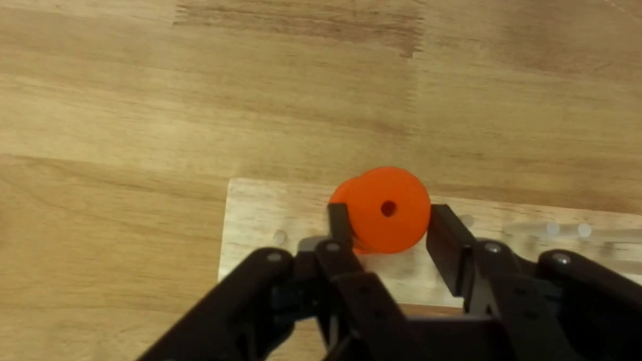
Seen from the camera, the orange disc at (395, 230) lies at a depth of 15.8 centimetres.
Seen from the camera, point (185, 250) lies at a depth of 19.3 centimetres.
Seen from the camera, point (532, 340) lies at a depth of 7.8 centimetres.
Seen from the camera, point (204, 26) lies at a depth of 21.1 centimetres.
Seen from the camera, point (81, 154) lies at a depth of 19.5 centimetres.
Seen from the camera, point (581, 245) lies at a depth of 20.8 centimetres.
